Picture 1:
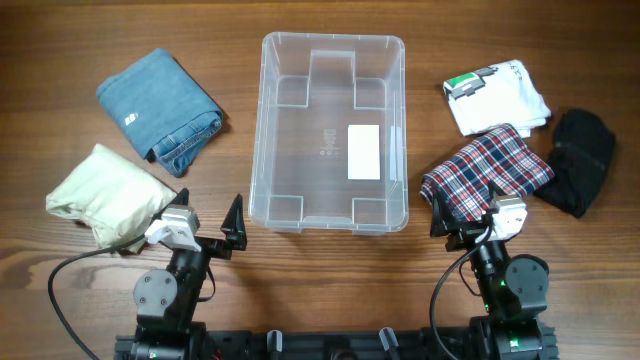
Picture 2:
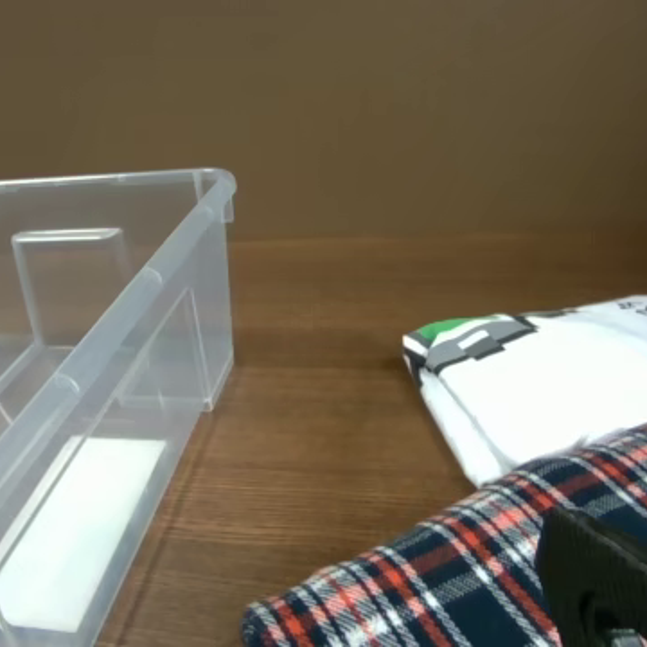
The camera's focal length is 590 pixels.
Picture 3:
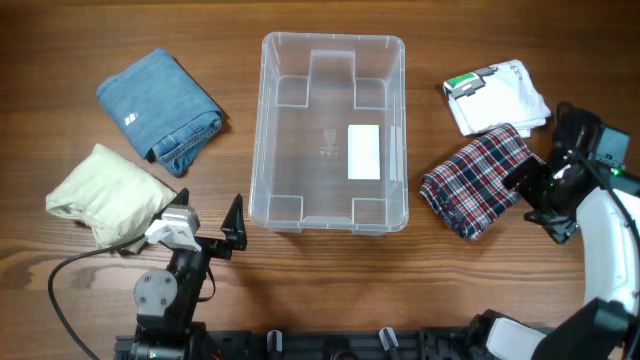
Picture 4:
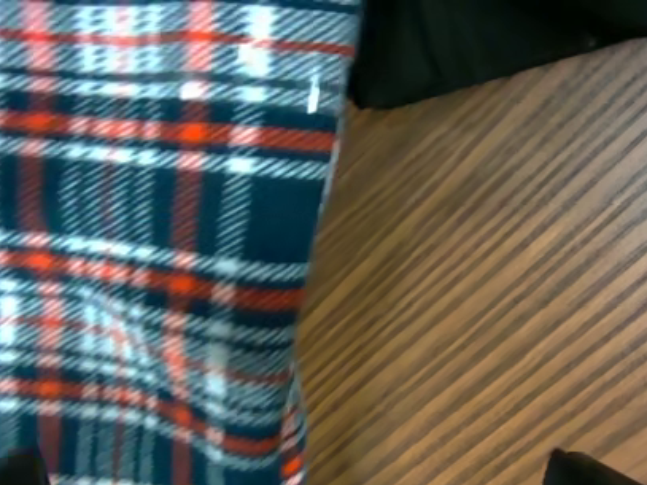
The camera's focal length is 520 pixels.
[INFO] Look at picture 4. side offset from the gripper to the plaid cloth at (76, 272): left: 5.9 cm
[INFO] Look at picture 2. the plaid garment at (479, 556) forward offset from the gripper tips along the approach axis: 8.3 cm
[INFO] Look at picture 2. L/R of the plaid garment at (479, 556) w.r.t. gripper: right
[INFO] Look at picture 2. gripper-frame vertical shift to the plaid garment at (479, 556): down: 9.2 cm
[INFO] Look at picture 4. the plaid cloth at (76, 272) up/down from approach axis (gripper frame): up: 1.9 cm
